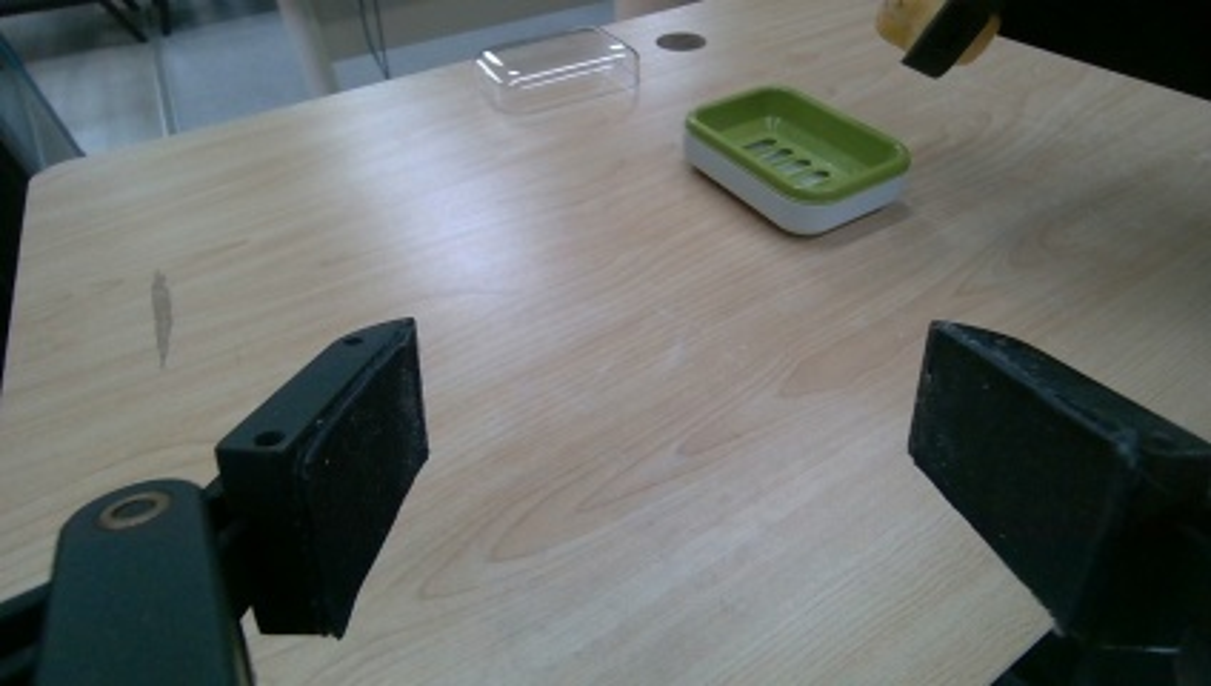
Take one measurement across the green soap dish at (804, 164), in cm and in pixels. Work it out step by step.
Actual span ≈ 13.9 cm
Edge pixels: (694, 111), (881, 205)
Span in the image = sqrt((881 - 694)^2 + (205 - 111)^2) = 209 px
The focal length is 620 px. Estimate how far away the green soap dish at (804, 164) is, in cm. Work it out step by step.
Distance from the camera = focal length * actual span / span in the image = 620 * 13.9 / 209 = 41.2 cm
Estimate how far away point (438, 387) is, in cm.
30.4
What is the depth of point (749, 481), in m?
0.259
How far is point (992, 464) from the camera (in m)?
0.083
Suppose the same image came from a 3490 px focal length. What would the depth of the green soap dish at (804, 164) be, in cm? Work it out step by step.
Distance from the camera = focal length * actual span / span in the image = 3490 * 13.9 / 209 = 232.1 cm
